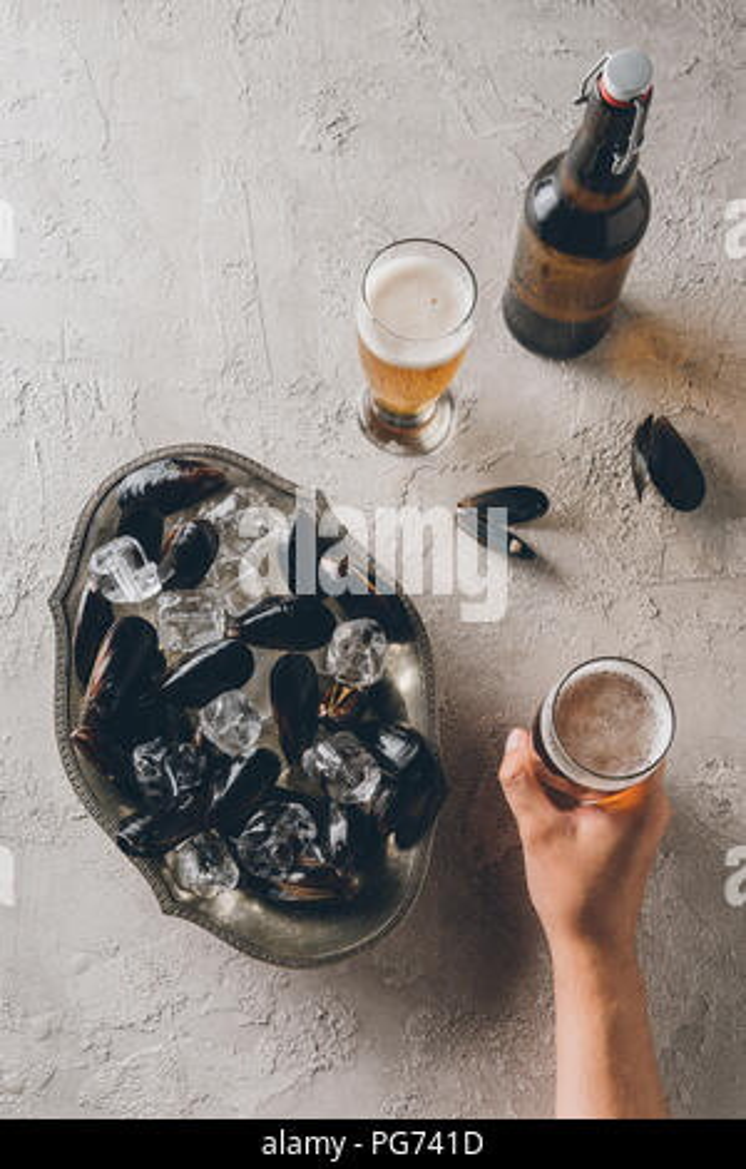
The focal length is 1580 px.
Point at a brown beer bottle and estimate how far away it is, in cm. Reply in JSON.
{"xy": [583, 217], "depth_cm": 93.0}
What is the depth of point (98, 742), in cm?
96.4
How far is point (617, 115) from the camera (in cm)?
86.1
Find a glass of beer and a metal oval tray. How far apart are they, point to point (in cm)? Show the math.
Glass of beer: at (414, 341), depth ≈ 94.4 cm
Metal oval tray: at (239, 906), depth ≈ 97.7 cm
Offset across the image ≈ 36.0 cm
Depth offset = 97.7 − 94.4 = 3.3 cm
Straight-line distance = √(offset across the image² + depth offset²) = √(36.0² + 3.3²) = 36.2 cm
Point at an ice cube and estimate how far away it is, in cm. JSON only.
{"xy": [344, 769], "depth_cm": 97.7}
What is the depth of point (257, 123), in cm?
110.1
